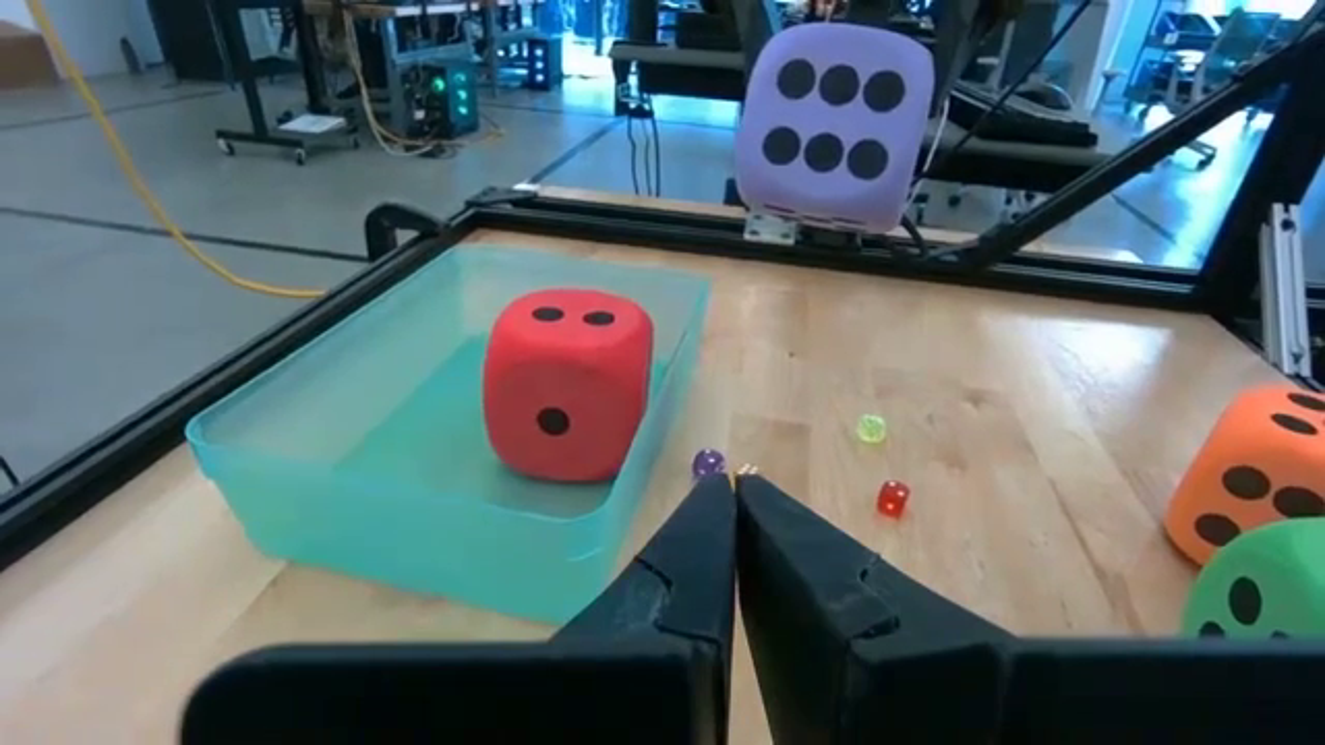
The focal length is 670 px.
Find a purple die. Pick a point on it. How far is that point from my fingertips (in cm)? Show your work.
Where the fingertips would meet: at (730, 497), depth ≈ 11.0 cm
Purple die: at (839, 92), depth ≈ 29.7 cm
Forward = object depth - fingertip depth = 29.7 - 11.0 = 18.7 cm
Right of the fingertips ≈ 6.6 cm
Down from the fingertips ≈ -14.7 cm
Straight-line distance = √(forward² + right² + down²) = √(18.7² + 6.6² + (-14.7)²) = 24.7 cm
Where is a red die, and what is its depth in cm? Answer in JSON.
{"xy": [568, 361], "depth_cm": 31.0}
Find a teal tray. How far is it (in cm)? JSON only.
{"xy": [342, 452], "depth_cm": 37.1}
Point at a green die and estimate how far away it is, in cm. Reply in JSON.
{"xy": [1257, 590], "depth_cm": 24.4}
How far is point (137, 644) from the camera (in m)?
0.265
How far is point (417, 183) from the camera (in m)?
3.819
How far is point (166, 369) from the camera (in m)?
2.061
